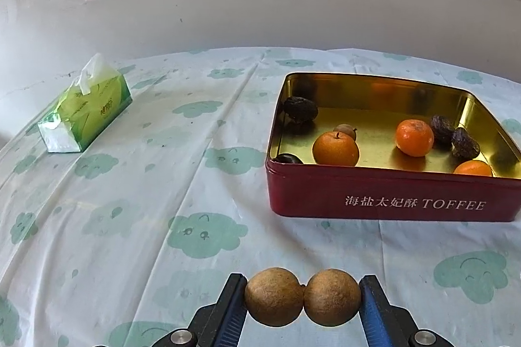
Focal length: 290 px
**Question:** How far is it from the green tissue pack at <87, 106> over to the dark wrinkled fruit at <464, 146>? No need to be exact.
**Answer:** 472 millimetres

**Question:** Teleop here, how wide is the small brown fruit at <333, 291> so I can set the jaws? No need to be exact.
**Answer:** 22 millimetres

**Question:** Which is more close to camera, the green tissue pack or the small brown fruit at <333, 291>?
**Answer:** the small brown fruit

